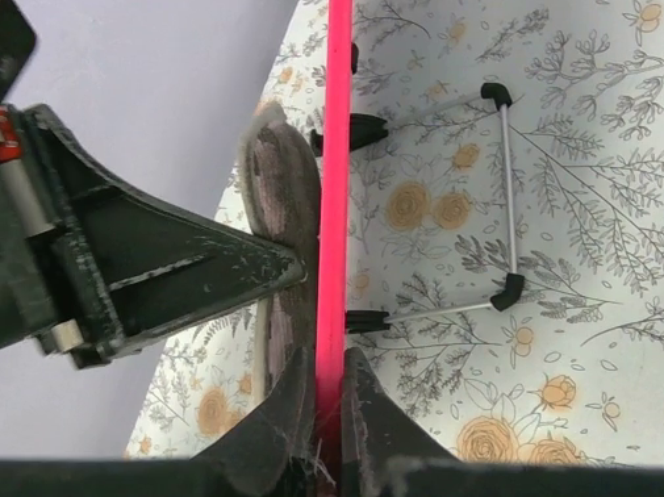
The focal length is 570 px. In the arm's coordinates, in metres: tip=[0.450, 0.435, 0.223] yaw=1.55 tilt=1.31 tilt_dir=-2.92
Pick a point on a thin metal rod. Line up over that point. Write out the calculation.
Thin metal rod: at (455, 103)
Where the gripper would land: (608, 425)
Offset right in the picture ≈ -0.065 m
Offset up in the picture ≈ 0.234 m
Picture right, in the arm's axes = (cos(yaw), sin(yaw)) = (cos(1.55), sin(1.55)) = (0.021, 1.000)
Picture up, in the arm's axes = (-sin(yaw), cos(yaw)) = (-1.000, 0.021)
Move = offset right × picture right + offset up × picture up = -0.065 × (0.021, 1.000) + 0.234 × (-1.000, 0.021) = (-0.235, -0.060) m
Goal = tip + move = (0.450, 0.435) + (-0.235, -0.060) = (0.215, 0.375) m
Length of the move = √((-0.235)² + (-0.060)²) = 0.243 m
Lined up before moving (within 0.02 m)? 0.243 ≥ 0.02, so no
